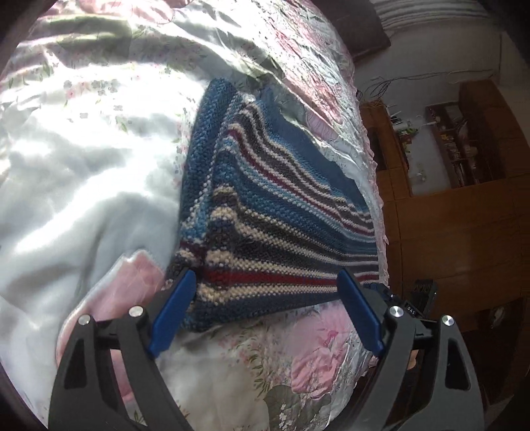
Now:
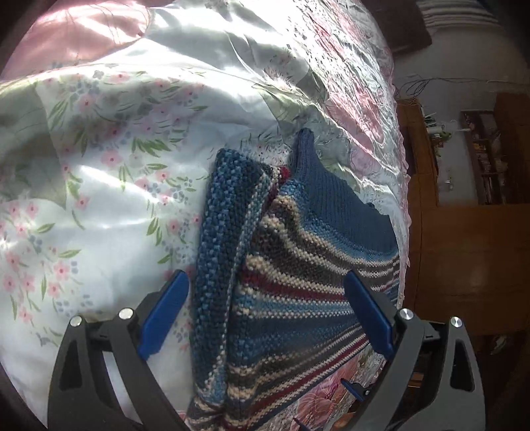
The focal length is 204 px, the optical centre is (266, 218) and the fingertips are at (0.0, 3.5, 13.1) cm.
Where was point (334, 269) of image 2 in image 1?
[299, 178]
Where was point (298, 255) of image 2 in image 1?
[266, 151]
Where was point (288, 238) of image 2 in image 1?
[256, 129]
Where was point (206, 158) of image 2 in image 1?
[203, 84]
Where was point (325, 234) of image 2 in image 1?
[286, 147]
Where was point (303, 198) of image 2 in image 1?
[266, 113]
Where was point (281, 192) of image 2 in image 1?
[250, 103]
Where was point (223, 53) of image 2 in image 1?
[212, 37]
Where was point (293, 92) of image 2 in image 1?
[257, 67]
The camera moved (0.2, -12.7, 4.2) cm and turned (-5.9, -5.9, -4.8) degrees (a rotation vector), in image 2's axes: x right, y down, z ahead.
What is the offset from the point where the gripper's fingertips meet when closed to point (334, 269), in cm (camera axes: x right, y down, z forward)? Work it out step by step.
Match in image 1: (299, 178)
Lens distortion: small
Corrected for the turn = (299, 178) rotated by (5.9, 5.9, 4.8) degrees = (326, 158)
Disparity in y = 158 − 269 = -111 px
Pixels from centre = 158 − 218 = -60 px
Depth = (focal length × move down − pixels from centre × move ahead) ÷ disparity = (204 × (-12.7) − (-60) × 4.2) ÷ (-111) = (-2590.8 − (-252)) ÷ (-111) = -2338.8 ÷ (-111) = 21.1 cm
Right of the camera ≈ 7.4 cm
Down from the camera ≈ 5.5 cm
From the fingertips = (right, down, depth) − fingertips = (7.4, 5.5, 21.1) − (0.0, 3.5, 13.1) = (7.4, 2.0, 8.0) cm
Between the fingers? no
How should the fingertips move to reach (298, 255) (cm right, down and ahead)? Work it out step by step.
Match in image 1: (266, 151)
Lens distortion: small
Corrected for the turn = (266, 151) rotated by (5.9, 5.9, 4.8) degrees = (294, 127)
Disparity in y = 127 − 255 = -128 px
Pixels from centre = 127 − 218 = -91 px
Depth = (focal length × move down − pixels from centre × move ahead) ÷ disparity = (204 × (-12.7) − (-91) × 4.2) ÷ (-128) = (-2590.8 − (-382.2)) ÷ (-128) = -2208.6 ÷ (-128) = 17.3 cm
Right of the camera = (x − centre x) × depth ÷ focal length = (298 − 266) × 17.3 ÷ 204 = 2.7 cm
Down from the camera = (y − centre y) × depth ÷ focal length = (255 − 218) × 17.3 ÷ 204 = 3.1 cm
From the fingertips = (right, down, depth) − fingertips = (2.7, 3.1, 17.3) − (0.0, 3.5, 13.1) = (2.7, -0.4, 4.2) cm
Between the fingers? no
